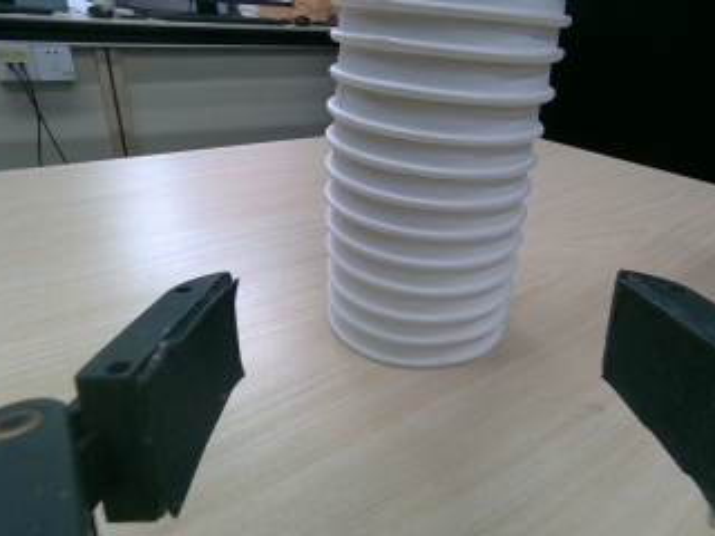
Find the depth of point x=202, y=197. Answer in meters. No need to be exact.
0.38m
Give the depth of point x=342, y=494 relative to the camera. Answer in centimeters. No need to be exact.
15cm
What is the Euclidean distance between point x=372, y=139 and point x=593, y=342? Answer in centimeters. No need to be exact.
15cm
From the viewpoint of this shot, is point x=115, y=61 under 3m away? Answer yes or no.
Yes
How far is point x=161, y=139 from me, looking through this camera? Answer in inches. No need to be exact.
59in
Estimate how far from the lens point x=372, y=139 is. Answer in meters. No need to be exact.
0.17m
